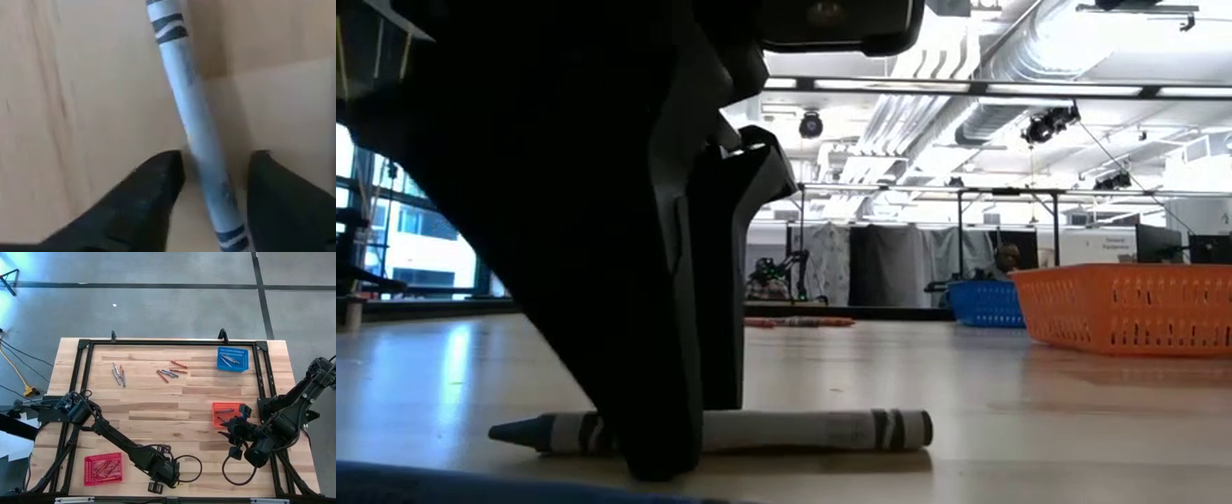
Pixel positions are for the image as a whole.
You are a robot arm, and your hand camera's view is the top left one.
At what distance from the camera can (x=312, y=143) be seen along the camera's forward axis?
0.085 m

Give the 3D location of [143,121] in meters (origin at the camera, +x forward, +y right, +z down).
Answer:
(0.084, -0.005, -0.001)

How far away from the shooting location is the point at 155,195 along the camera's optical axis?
71mm

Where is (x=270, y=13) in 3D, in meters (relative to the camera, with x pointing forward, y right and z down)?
(0.080, 0.022, -0.025)

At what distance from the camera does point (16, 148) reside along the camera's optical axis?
0.281 feet

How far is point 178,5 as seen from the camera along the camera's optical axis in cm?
7.9

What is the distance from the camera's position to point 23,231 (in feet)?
0.294

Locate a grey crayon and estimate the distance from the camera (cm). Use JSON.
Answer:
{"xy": [194, 120], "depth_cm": 8.2}

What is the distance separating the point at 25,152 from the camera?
0.086m

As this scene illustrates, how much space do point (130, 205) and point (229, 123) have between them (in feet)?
0.100

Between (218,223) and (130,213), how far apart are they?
0.027 meters

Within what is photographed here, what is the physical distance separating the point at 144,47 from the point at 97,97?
1.5 centimetres

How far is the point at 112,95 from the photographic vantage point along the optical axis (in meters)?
0.083

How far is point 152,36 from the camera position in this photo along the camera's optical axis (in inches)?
3.18

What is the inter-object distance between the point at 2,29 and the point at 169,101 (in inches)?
1.55
